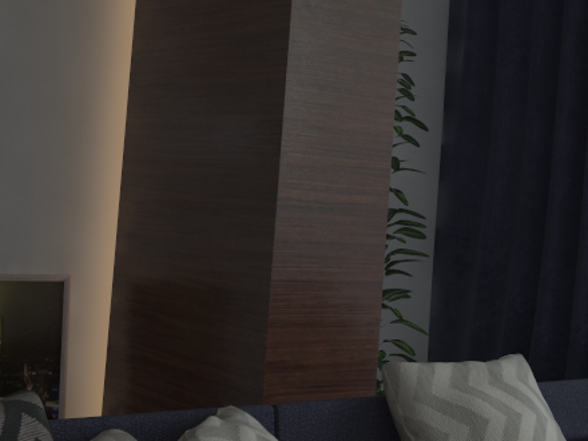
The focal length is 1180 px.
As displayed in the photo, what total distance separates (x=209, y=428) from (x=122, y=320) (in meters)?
2.37

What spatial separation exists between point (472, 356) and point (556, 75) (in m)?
1.30

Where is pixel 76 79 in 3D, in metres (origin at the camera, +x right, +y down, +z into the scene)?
(-0.82, -0.54, 4.56)

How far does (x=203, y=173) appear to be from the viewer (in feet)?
13.4

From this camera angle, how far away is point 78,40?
455cm

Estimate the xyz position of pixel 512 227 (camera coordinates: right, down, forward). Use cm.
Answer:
(95, 3, 511)

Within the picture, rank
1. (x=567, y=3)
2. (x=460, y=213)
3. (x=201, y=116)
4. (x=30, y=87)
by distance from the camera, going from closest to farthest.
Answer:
1. (x=201, y=116)
2. (x=30, y=87)
3. (x=567, y=3)
4. (x=460, y=213)

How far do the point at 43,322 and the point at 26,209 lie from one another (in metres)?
0.43

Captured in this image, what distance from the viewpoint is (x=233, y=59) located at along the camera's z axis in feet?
13.0

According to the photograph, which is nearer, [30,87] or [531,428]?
[531,428]

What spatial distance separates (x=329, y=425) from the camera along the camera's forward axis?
2.66 metres

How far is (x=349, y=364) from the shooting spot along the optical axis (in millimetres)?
3917

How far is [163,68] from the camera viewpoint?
4337mm

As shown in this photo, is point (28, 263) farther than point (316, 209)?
Yes

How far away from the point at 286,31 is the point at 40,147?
4.10 feet

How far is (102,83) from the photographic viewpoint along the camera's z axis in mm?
4618

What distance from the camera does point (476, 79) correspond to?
5.31 metres

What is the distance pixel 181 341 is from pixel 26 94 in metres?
1.11

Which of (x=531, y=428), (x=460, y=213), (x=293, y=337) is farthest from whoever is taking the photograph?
(x=460, y=213)

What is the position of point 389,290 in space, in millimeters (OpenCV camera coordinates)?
(369, 269, 4563)

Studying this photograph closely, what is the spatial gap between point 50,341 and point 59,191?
56 cm

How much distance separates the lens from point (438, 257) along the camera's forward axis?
5464 mm
